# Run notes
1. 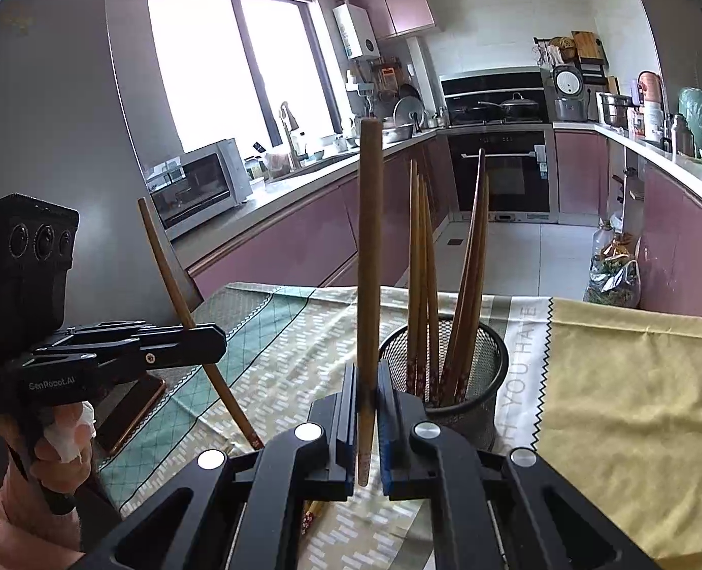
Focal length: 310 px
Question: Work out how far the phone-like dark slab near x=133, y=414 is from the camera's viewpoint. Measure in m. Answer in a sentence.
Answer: The phone-like dark slab near x=133, y=414 appears at a camera distance of 0.35 metres.

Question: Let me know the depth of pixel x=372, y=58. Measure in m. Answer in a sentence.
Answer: From the lens, pixel x=372, y=58 is about 2.18 metres away.

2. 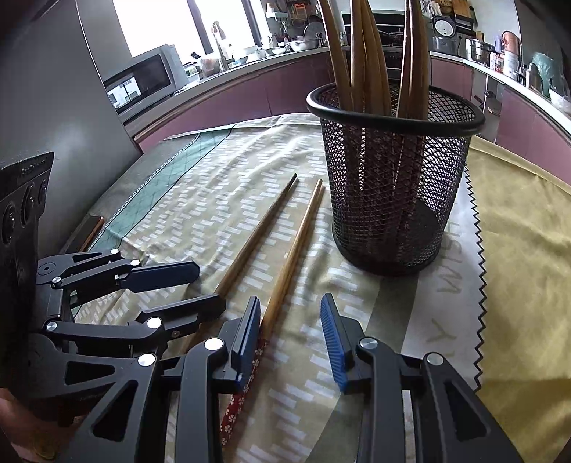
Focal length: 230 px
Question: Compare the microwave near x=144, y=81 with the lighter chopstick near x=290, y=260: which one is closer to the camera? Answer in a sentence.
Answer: Comparing how far the microwave near x=144, y=81 and the lighter chopstick near x=290, y=260 are from the camera, the nearer is the lighter chopstick.

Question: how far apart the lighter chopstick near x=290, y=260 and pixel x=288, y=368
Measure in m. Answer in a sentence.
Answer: The real-world distance between the lighter chopstick near x=290, y=260 and pixel x=288, y=368 is approximately 0.07 metres.

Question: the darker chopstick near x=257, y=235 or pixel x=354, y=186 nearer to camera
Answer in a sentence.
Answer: Of the two, the darker chopstick near x=257, y=235 and pixel x=354, y=186, the one nearest the camera is pixel x=354, y=186.

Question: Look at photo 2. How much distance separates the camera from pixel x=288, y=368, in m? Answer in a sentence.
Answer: The estimated depth of pixel x=288, y=368 from the camera is 0.10 metres.

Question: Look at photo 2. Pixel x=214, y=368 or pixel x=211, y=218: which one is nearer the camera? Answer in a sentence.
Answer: Looking at pixel x=214, y=368 and pixel x=211, y=218, the camera sits closer to pixel x=214, y=368.

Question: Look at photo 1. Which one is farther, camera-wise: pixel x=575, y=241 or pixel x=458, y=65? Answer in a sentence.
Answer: Between pixel x=575, y=241 and pixel x=458, y=65, the object deeper in the scene is pixel x=458, y=65.

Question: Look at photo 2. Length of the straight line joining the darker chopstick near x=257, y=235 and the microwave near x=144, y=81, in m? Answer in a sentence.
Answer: The straight-line distance between the darker chopstick near x=257, y=235 and the microwave near x=144, y=81 is 0.94 metres.

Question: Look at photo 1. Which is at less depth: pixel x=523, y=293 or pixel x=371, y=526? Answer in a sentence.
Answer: Of pixel x=523, y=293 and pixel x=371, y=526, nearest the camera position is pixel x=371, y=526.

